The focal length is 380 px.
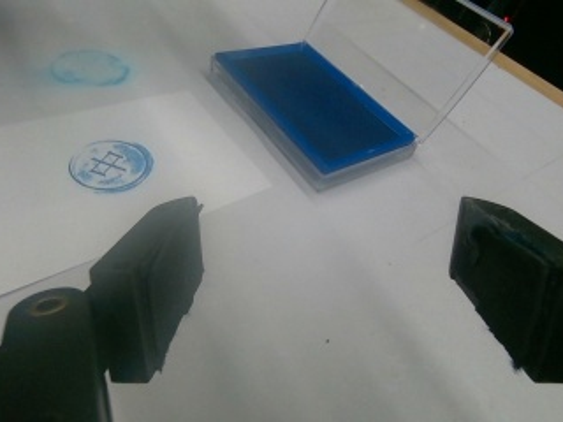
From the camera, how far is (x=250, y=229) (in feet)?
0.65

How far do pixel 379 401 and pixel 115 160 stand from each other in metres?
0.18

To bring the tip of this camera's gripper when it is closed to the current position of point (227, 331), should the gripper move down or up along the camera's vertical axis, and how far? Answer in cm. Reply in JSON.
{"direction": "down", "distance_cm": 4.4}

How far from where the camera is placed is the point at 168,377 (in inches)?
5.67

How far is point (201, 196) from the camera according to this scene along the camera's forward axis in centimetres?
20.6

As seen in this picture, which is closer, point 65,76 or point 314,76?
point 65,76

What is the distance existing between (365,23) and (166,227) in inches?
11.44

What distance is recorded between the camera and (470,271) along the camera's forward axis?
91 mm

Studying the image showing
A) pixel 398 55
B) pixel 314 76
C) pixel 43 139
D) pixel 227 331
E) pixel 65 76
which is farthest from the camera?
pixel 398 55

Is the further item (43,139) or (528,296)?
(43,139)

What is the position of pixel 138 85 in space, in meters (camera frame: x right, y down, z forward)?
(-0.096, -0.085, 0.261)

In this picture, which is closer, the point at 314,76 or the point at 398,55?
the point at 314,76

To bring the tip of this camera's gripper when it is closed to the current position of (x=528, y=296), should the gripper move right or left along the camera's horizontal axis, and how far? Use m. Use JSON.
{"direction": "right", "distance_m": 0.035}

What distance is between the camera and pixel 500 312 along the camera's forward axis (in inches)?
3.16

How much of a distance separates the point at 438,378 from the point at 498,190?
0.15 metres

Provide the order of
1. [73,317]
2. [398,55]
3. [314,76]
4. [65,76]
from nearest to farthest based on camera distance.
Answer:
[73,317] → [65,76] → [314,76] → [398,55]

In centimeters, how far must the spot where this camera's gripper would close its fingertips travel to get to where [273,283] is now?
7.4

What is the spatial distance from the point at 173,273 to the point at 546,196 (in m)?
0.28

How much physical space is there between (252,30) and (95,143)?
0.639 ft

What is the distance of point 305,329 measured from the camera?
166 millimetres

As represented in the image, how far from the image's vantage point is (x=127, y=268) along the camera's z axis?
0.07 m

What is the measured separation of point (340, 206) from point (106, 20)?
245 millimetres

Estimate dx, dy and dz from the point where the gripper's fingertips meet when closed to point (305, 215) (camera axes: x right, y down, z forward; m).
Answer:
(0.000, -0.004, 0.099)

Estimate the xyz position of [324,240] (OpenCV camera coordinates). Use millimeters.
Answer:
(23, 15, 202)

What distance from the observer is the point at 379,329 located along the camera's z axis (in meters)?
0.17

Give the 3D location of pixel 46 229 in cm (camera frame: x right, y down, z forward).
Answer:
(-10.6, 0.8, 17.6)

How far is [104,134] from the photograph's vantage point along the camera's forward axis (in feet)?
0.73
